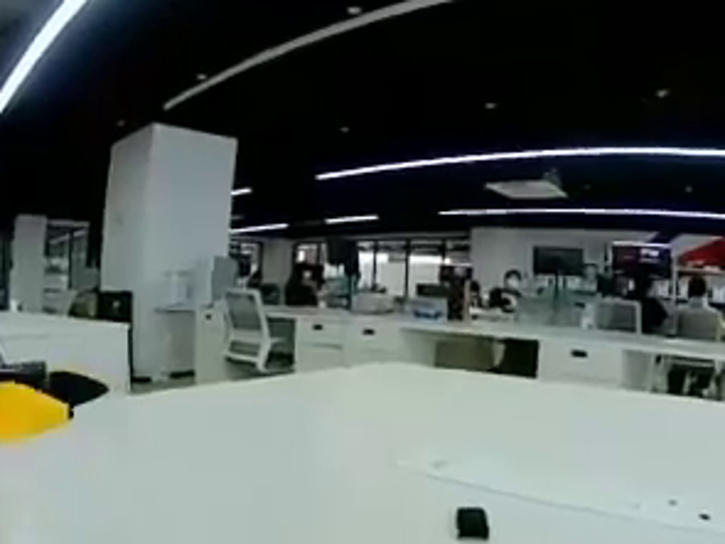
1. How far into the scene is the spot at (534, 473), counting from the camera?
Roughly 0.43 metres
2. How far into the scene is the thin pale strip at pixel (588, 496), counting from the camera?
Roughly 0.36 metres
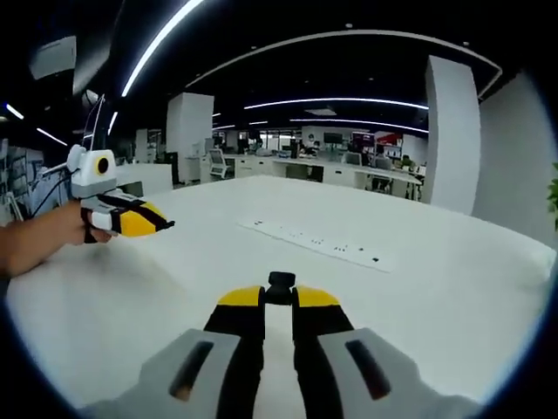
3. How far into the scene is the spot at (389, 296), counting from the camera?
Roughly 0.18 metres
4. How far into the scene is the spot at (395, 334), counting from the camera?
Roughly 0.12 metres
